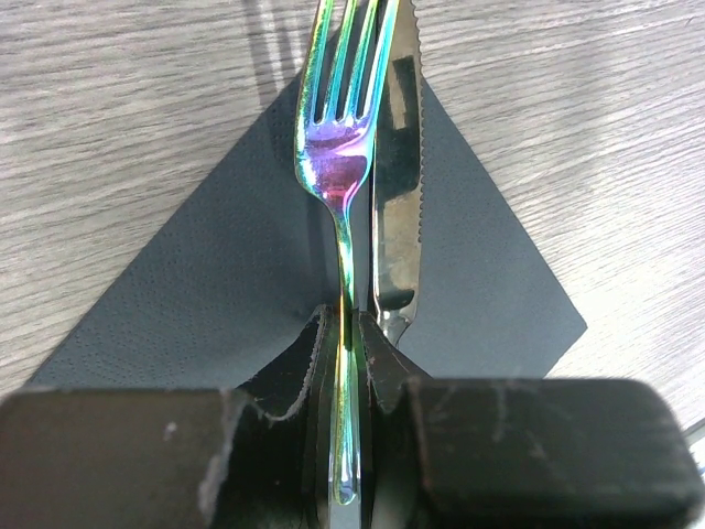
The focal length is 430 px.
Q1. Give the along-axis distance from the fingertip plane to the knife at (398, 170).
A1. Roughly 2.9 cm

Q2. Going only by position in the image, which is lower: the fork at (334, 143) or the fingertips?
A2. The fingertips

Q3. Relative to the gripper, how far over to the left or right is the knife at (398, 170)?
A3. Right: 1.8 cm

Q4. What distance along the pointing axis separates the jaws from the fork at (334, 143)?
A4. Roughly 2.2 cm

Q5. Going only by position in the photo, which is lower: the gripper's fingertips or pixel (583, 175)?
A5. The gripper's fingertips

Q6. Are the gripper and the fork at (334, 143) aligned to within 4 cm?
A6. No

